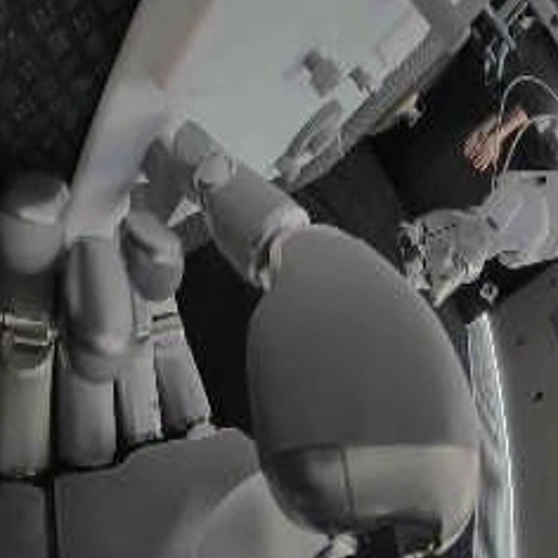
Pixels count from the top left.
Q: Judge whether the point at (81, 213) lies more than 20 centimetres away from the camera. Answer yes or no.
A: No.
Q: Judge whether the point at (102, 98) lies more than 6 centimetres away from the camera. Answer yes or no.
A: Yes.
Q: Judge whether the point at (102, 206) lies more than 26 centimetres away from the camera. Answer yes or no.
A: No.
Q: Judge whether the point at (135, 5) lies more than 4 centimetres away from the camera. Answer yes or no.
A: Yes.
